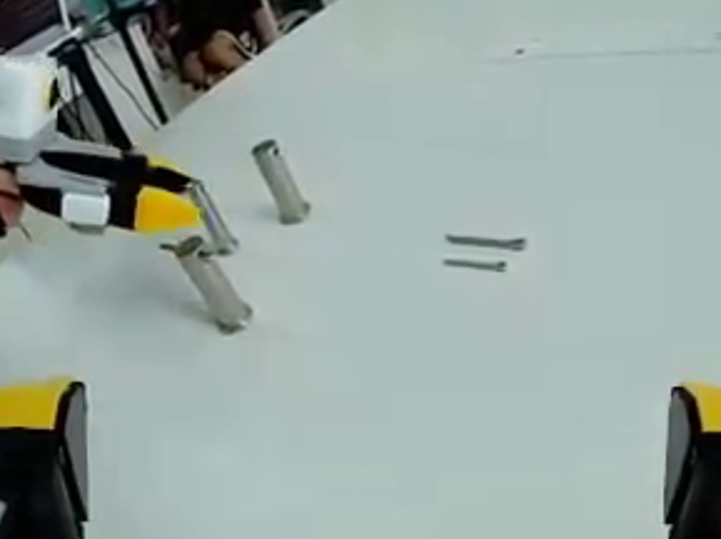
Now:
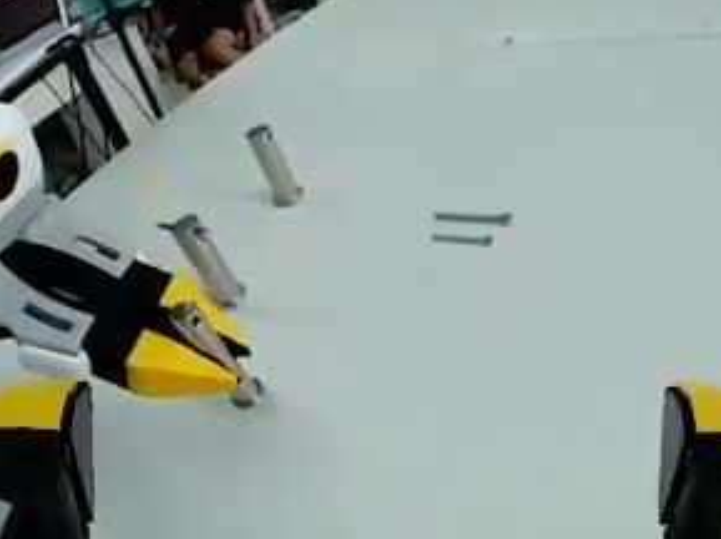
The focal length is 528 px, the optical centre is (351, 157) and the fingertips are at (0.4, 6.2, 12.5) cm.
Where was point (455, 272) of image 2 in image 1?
[467, 294]
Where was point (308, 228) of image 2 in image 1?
[315, 244]
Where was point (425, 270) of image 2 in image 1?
[436, 292]
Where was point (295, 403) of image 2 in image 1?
[298, 420]
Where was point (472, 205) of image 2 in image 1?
[486, 230]
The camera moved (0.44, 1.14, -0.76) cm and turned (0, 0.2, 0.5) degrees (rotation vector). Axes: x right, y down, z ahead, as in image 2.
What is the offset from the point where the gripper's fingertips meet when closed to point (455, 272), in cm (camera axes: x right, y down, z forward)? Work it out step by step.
Match in image 1: (467, 294)
Lens distortion: too large to triangulate
Depth ≈ 28.8 cm
Right of the camera ≈ 5.9 cm
Down from the camera ≈ 6.5 cm
Offset = (right, down, depth) - fingertips = (5.9, 6.5, 28.8) - (0.4, 6.2, 12.5) = (5.5, 0.3, 16.3) cm
Would closing now pinch that exact spot? no
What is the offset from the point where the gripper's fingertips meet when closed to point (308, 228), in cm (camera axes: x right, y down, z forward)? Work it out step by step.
Match in image 1: (315, 244)
Lens distortion: too large to triangulate
Depth ≈ 37.6 cm
Right of the camera = (x - centre x) × depth / focal length = (308 - 351) × 37.6 / 528 = -3.1 cm
Down from the camera = (y - centre y) × depth / focal length = (228 - 157) × 37.6 / 528 = 5.1 cm
Offset = (right, down, depth) - fingertips = (-3.1, 5.1, 37.6) - (0.4, 6.2, 12.5) = (-3.5, -1.1, 25.1) cm
Would closing now pinch that exact spot? no
